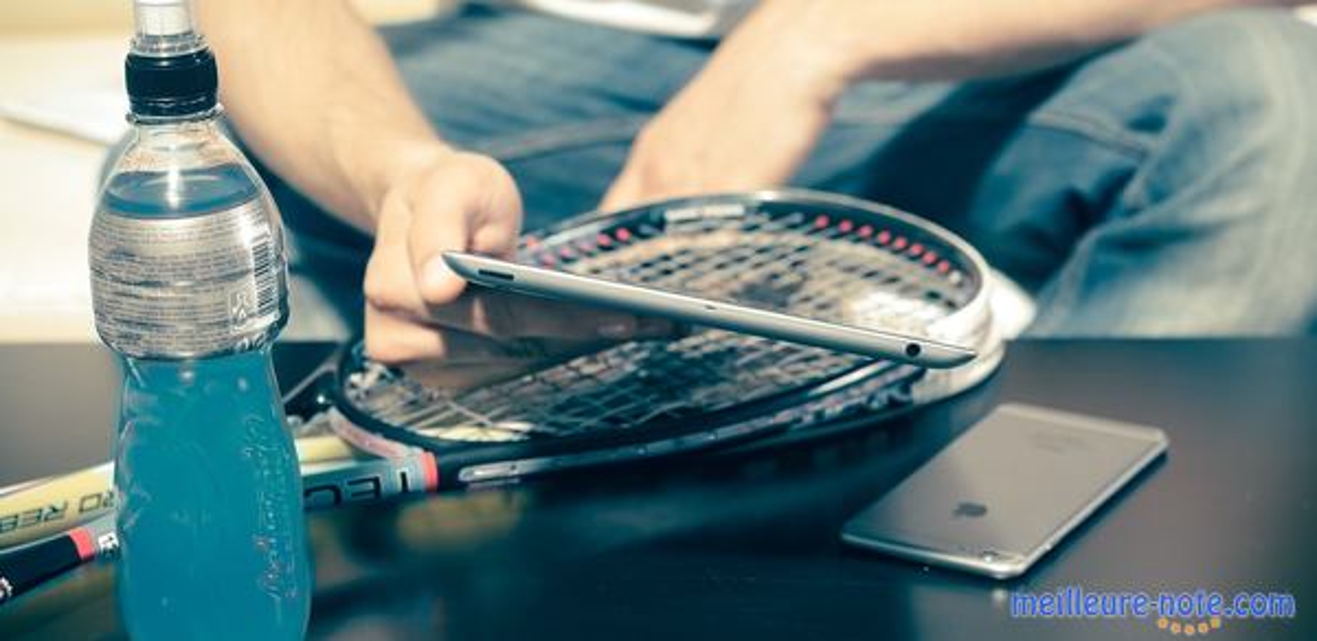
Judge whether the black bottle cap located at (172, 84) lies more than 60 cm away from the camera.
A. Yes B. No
A. Yes
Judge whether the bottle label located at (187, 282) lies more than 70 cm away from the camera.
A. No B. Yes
B. Yes
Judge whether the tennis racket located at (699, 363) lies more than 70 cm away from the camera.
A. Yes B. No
A. Yes
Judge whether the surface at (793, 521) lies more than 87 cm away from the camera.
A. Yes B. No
A. Yes
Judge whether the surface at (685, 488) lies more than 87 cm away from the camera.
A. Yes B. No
A. Yes
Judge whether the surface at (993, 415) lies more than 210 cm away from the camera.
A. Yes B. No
B. No
